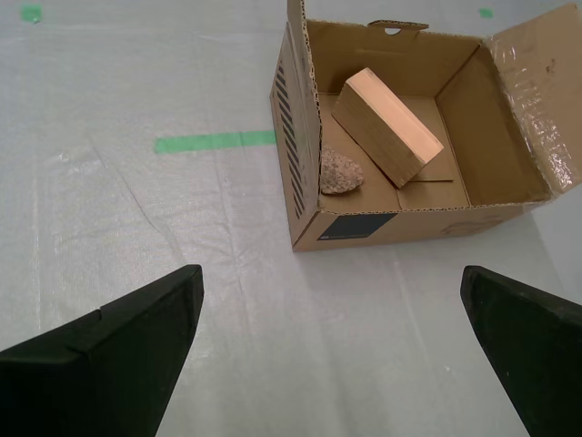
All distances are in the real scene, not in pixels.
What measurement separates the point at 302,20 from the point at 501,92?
0.795ft

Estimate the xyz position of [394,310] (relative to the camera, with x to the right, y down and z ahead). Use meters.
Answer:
(0.099, 0.092, 0.372)

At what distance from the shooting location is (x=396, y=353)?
1.170 ft

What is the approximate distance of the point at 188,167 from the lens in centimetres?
37.9

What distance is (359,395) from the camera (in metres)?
0.336

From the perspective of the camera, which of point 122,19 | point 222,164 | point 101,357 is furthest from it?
point 122,19

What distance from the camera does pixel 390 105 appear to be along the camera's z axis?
379 millimetres

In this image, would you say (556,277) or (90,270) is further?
(556,277)

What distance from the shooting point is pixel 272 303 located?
34.8 centimetres

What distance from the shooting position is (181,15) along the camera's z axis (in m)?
0.446

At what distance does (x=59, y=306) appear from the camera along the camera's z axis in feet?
1.013

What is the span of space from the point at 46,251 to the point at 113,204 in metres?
0.070

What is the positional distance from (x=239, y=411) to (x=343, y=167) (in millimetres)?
253

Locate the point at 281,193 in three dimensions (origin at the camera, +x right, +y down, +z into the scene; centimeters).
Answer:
(-1.9, -3.1, 39.1)

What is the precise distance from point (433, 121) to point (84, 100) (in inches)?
16.41

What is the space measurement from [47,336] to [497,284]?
99 millimetres

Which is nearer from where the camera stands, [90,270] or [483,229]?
[90,270]

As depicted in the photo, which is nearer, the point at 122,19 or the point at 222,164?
the point at 222,164

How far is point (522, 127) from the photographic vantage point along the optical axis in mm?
354

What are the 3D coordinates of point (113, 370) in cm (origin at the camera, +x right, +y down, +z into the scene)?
(-3.4, 2.7, 6.4)

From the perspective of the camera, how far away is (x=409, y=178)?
392mm

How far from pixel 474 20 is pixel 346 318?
1.749 ft

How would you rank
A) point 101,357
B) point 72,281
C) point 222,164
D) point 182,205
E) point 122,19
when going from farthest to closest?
point 122,19, point 222,164, point 182,205, point 72,281, point 101,357
